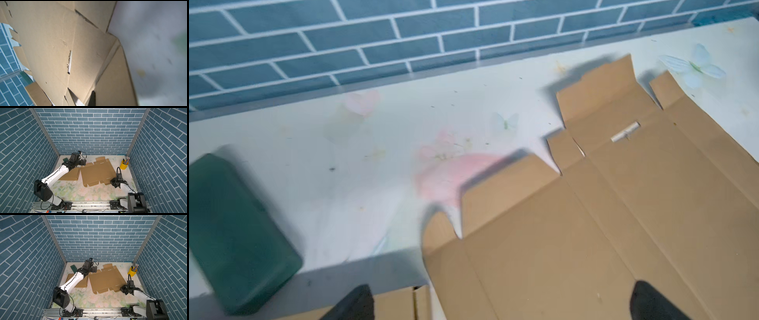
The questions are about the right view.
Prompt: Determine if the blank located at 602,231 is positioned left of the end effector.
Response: no

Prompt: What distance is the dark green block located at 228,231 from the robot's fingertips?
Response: 37.9 centimeters

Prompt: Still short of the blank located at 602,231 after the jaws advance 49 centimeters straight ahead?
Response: no

